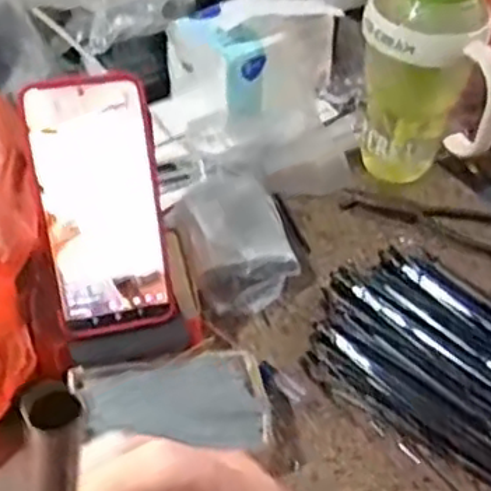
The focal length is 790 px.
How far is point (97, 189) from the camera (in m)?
0.507
